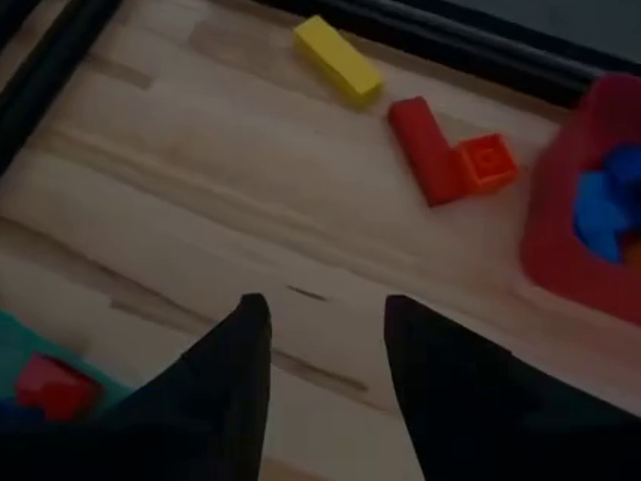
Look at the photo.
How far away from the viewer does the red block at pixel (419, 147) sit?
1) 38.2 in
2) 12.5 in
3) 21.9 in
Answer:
2) 12.5 in
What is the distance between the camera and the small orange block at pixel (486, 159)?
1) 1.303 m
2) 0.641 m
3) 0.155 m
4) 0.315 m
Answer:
4) 0.315 m
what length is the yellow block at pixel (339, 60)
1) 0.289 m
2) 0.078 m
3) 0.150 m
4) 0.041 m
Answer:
2) 0.078 m
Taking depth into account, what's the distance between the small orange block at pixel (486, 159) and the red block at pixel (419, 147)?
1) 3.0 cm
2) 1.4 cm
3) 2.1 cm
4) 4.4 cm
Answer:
4) 4.4 cm
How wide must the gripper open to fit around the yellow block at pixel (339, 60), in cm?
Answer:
2.9 cm
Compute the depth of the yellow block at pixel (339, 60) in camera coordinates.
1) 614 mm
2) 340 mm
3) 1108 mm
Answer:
2) 340 mm
